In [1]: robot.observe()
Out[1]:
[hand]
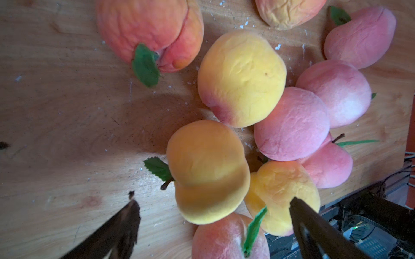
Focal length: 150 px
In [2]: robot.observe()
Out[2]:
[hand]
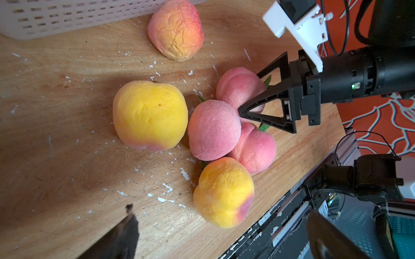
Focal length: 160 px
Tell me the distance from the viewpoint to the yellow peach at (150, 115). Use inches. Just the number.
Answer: 6.3
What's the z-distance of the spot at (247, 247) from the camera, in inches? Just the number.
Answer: 10.6
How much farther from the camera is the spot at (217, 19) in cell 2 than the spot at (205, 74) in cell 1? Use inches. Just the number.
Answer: 8.0
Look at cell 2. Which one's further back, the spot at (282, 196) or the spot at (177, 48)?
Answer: spot at (282, 196)
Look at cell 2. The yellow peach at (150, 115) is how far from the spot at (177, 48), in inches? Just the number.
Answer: 4.1
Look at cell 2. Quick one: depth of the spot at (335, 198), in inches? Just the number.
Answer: 17.2
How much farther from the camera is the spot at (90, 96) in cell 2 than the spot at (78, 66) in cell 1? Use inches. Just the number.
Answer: 3.0
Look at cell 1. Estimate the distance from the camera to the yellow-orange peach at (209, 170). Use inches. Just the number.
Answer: 4.1
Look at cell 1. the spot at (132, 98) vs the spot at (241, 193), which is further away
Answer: spot at (132, 98)
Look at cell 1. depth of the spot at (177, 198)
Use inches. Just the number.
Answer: 4.4
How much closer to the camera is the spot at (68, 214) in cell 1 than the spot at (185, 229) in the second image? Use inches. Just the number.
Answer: 3.6
